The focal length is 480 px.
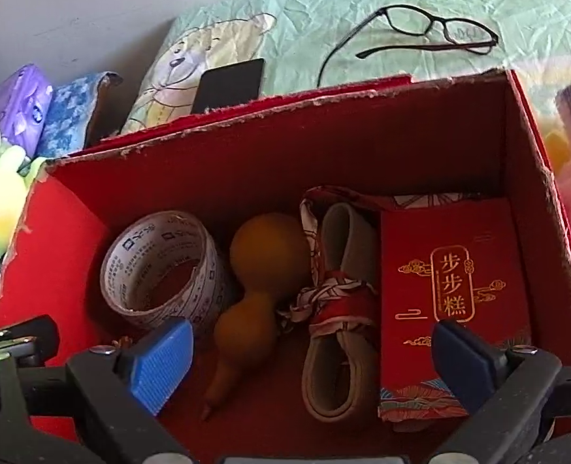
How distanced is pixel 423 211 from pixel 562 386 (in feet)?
0.651

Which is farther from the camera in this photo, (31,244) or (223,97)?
(223,97)

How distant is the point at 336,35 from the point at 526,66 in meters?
0.194

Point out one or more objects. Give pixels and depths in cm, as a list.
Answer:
- orange gourd [260, 278]: 28.6 cm
- red packet [453, 278]: 24.6 cm
- tape roll [165, 265]: 35.1 cm
- rolled patterned strap [338, 304]: 25.4 cm
- black phone [228, 85]: 45.2 cm
- red cardboard box [54, 212]: 28.7 cm

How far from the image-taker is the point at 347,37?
428 millimetres

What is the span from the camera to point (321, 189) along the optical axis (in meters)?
0.281

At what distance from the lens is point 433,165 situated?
0.259 meters

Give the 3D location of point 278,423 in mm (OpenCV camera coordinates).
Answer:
(-5, 111, 269)

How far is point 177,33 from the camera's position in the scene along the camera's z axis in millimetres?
572

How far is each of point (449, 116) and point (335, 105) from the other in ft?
0.189

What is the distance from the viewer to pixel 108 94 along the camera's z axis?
611 mm

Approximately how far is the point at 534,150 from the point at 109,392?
173mm

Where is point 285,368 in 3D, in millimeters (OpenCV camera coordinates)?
(-1, 82, 284)

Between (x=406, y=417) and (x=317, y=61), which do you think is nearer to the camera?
(x=406, y=417)

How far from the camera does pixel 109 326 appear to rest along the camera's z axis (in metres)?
0.322

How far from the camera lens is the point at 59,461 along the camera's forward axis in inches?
2.22

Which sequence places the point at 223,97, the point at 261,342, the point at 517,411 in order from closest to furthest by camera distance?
the point at 517,411 < the point at 261,342 < the point at 223,97

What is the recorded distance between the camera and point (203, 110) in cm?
44.2
